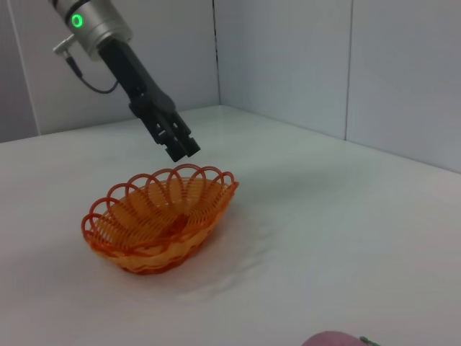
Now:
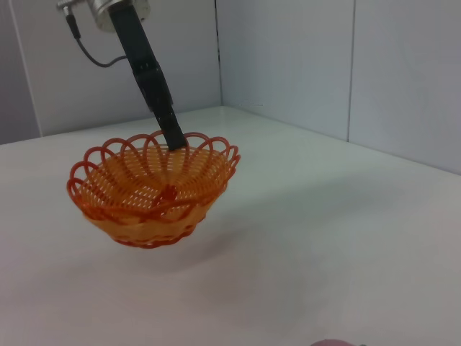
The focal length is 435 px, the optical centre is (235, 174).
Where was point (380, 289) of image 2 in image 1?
[377, 283]
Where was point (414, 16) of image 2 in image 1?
[410, 15]
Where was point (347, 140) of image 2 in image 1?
[344, 139]
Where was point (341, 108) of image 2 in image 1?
[338, 107]
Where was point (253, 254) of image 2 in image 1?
[252, 250]
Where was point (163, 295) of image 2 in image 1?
[164, 289]
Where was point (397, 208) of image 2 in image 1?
[393, 205]
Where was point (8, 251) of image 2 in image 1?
[9, 248]
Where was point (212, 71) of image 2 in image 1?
[210, 71]
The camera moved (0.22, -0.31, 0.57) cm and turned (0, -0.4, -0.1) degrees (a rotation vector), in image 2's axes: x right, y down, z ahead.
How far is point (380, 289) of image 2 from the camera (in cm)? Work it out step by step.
Same point in image 1: (377, 283)
Lens distortion: small
Corrected for the turn = (377, 283) rotated by (0, 0.4, 0.1) degrees = (380, 284)
Disparity in y = 284 − 289 = -5 px, too small to triangulate
Depth by eye ≈ 34.1 cm
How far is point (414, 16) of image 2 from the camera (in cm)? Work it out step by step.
Same point in image 1: (410, 15)
Lens distortion: small
Corrected for the turn = (410, 15) rotated by (0, 0.4, 0.1) degrees = (414, 15)
Disparity in y = 15 − 16 = -1 px, too small to triangulate
Depth by eye ≈ 54.9 cm
